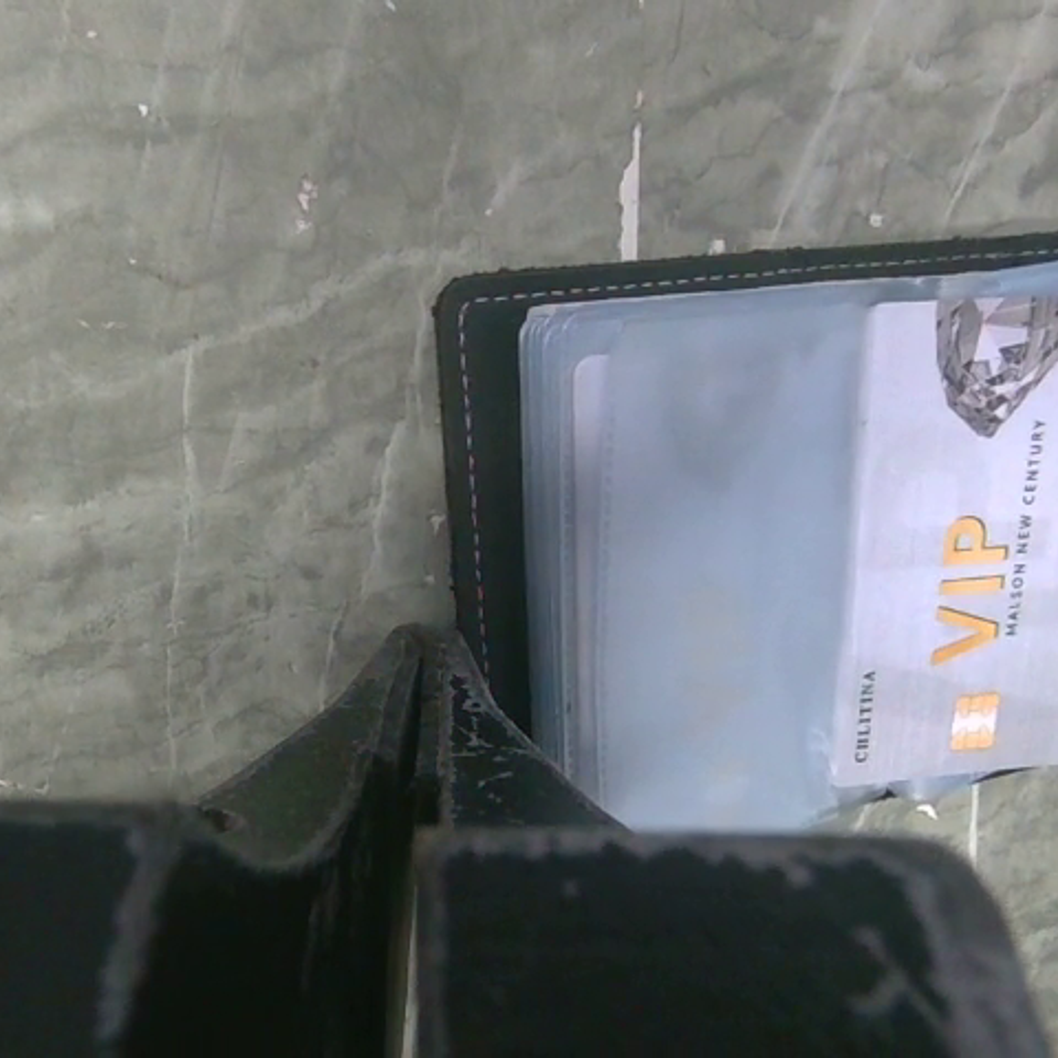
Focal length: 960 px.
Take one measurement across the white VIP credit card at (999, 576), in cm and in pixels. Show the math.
Physical span ≈ 8.4 cm
Edges: (984, 770), (1022, 298)
Span in the image = √((1022 − 984)² + (770 − 298)²) = 474 px
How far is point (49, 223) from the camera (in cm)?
12.2
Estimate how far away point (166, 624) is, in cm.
14.1
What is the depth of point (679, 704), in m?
0.150
